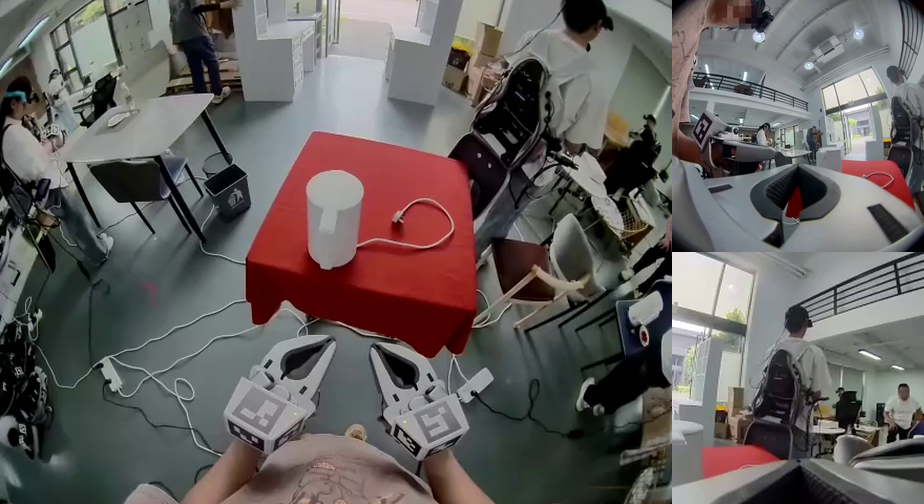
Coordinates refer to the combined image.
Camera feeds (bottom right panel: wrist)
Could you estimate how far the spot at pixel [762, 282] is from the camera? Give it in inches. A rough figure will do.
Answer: about 162in
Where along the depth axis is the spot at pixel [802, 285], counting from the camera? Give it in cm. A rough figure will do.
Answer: about 461cm
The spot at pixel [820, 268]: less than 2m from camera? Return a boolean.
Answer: false
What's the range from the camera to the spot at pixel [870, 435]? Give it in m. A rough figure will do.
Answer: about 2.78m
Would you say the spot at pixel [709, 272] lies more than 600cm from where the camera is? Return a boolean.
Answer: false
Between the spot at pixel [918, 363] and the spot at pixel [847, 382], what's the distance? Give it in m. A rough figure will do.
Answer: about 2.66m
